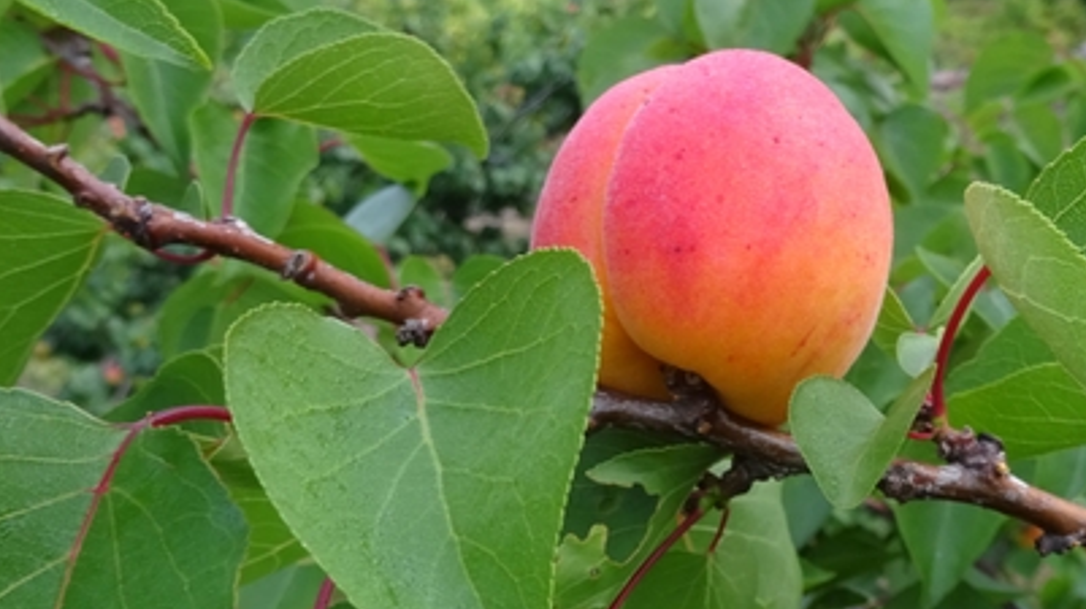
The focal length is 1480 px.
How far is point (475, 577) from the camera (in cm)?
14.5
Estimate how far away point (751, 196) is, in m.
0.186
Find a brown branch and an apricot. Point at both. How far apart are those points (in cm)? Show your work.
Brown branch: pixel (1062, 529), depth: about 20.0 cm
Apricot: pixel (724, 228), depth: about 18.4 cm
Difference in the image plane: about 6.0 cm
Depth difference = 20.0 - 18.4 = 1.6 cm
Distance = sqrt(difference in the image plane^2 + depth difference^2) = sqrt(6.0^2 + 1.6^2) = 6.2 cm
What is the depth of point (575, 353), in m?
0.152
